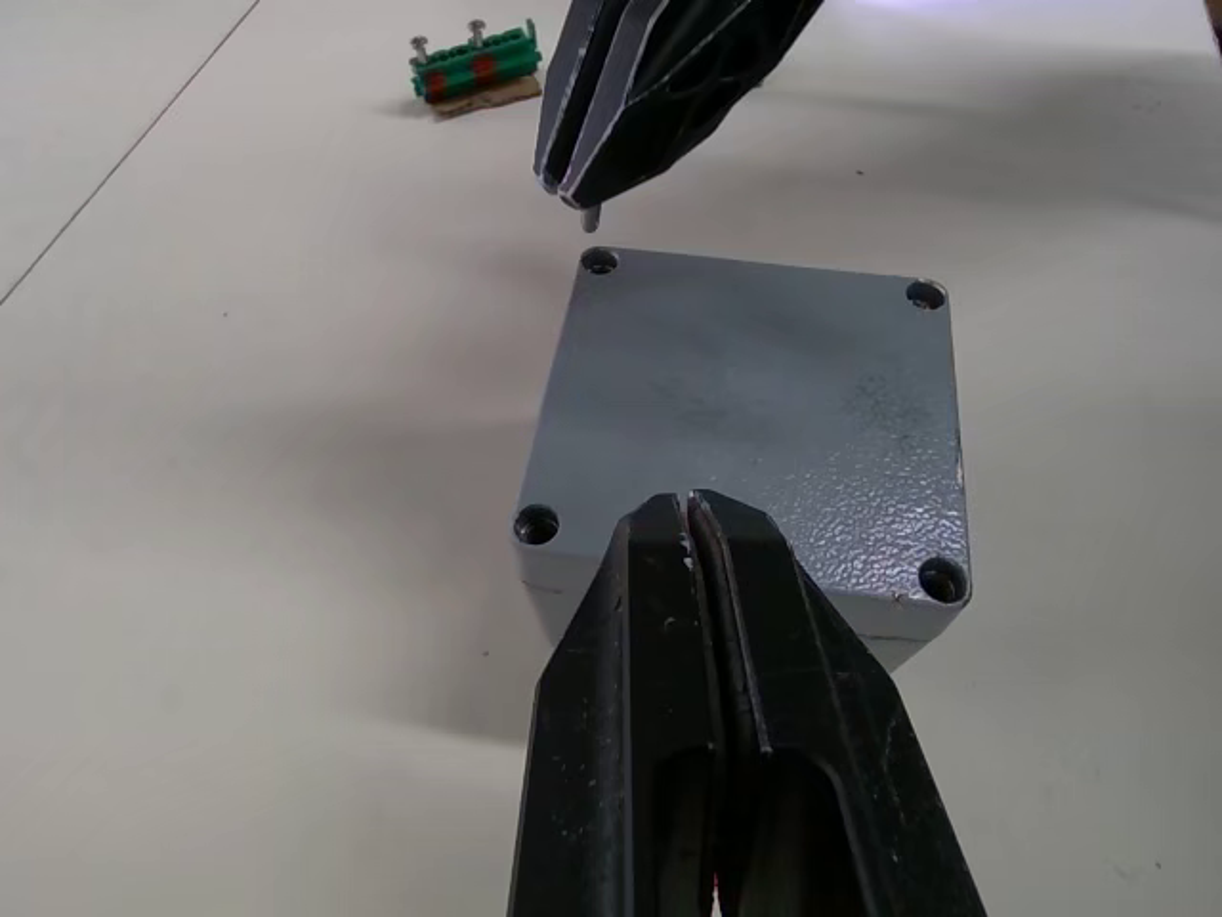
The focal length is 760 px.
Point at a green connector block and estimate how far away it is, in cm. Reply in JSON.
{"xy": [455, 71], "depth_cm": 27.4}
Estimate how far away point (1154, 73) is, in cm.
27.6
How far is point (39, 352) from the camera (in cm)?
22.8
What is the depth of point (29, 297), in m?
0.240
